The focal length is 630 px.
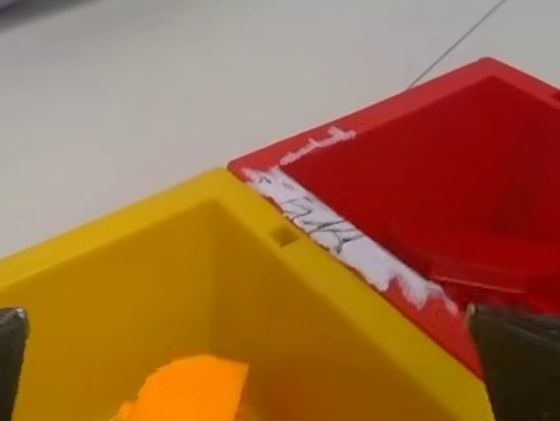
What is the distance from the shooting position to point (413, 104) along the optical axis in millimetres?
207

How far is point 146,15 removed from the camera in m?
0.44

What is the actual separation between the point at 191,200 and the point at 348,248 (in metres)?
0.04

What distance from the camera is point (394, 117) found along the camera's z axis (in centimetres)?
20.0

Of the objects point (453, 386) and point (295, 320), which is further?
point (295, 320)

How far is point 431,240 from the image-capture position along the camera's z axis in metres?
0.23

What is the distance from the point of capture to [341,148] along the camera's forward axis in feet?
0.62

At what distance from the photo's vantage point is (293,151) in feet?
0.60

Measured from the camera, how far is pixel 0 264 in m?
0.15

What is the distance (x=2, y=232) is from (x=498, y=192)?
0.20 m

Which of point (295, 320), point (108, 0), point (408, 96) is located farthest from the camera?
point (108, 0)

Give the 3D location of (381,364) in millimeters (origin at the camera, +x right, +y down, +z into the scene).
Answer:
(21, 33, 135)

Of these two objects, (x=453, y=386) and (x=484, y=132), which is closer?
(x=453, y=386)

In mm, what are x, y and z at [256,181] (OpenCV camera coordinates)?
(-7, -8, 172)

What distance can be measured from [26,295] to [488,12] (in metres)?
0.42

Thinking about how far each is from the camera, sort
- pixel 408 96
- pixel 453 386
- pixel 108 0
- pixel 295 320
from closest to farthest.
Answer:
1. pixel 453 386
2. pixel 295 320
3. pixel 408 96
4. pixel 108 0

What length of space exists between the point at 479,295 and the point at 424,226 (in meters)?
0.03

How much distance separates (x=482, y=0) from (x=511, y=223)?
11.63 inches

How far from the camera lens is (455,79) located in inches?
8.80

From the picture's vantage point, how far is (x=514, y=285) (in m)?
0.22

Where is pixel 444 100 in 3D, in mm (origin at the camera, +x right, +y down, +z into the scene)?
(52, -35, 214)

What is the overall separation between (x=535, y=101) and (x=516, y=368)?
153mm
